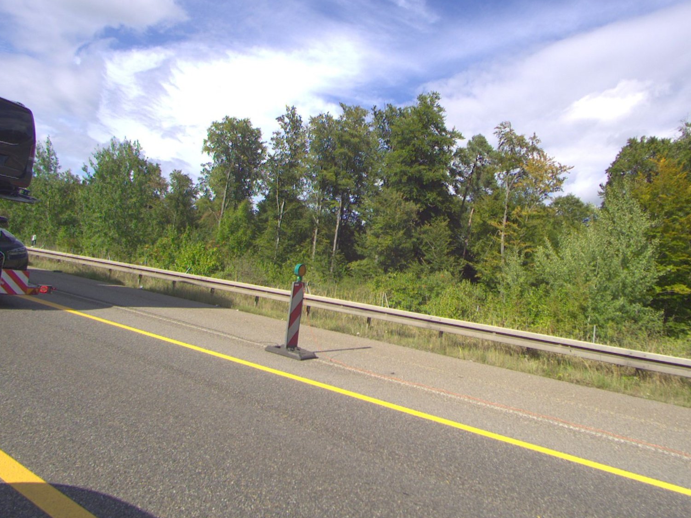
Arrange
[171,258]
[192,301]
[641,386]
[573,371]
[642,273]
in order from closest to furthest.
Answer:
[641,386] < [573,371] < [192,301] < [642,273] < [171,258]

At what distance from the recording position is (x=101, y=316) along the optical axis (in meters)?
9.18

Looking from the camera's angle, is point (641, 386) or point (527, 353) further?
point (527, 353)

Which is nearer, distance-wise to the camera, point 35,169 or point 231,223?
point 35,169

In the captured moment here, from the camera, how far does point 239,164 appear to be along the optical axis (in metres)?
81.6

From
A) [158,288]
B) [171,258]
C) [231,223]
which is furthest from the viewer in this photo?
[231,223]

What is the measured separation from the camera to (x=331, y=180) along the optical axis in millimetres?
66375

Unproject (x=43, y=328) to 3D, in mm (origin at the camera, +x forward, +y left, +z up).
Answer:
(7447, 4781, -1066)

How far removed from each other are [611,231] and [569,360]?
17983mm

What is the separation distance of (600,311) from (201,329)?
20311 millimetres

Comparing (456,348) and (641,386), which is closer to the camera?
(641,386)

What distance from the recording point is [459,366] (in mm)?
8297

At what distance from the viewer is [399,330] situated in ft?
38.3

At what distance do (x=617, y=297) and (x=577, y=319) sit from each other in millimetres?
8342

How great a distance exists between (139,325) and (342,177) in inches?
2365

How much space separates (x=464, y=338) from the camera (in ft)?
35.0

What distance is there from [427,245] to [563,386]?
1803 inches

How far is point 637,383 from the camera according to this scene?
7861 millimetres

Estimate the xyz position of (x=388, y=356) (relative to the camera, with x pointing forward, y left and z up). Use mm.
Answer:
(8535, -832, -1780)

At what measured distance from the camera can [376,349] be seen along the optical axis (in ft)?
30.0

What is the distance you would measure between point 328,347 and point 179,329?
2.90 metres

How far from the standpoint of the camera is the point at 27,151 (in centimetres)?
906

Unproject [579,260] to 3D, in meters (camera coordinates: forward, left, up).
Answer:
(21.99, -11.67, -0.04)
